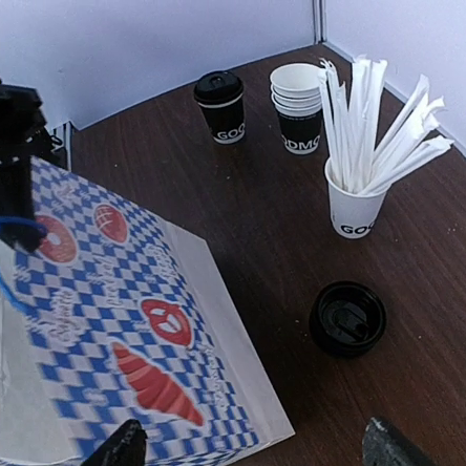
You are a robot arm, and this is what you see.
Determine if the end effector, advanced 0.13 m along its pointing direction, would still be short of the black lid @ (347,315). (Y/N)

Y

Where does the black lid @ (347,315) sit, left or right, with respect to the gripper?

right

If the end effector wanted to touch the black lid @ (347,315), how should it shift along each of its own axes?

right 0.115 m, down 0.151 m, forward 0.285 m

